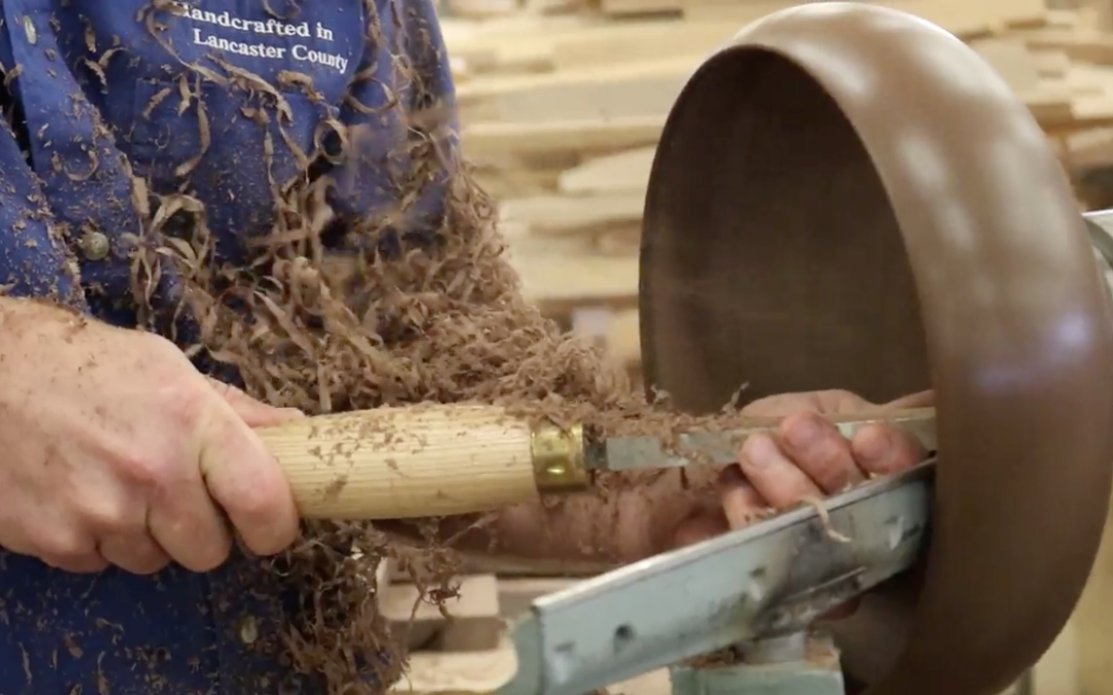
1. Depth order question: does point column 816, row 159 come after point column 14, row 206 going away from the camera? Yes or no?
yes
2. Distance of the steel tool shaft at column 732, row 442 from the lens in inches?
27.1 inches
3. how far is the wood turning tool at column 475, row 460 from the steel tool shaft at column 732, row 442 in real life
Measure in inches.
3.9 inches
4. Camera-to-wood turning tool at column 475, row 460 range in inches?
26.5 inches
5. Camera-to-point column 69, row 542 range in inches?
27.0 inches
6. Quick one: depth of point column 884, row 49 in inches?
27.1 inches
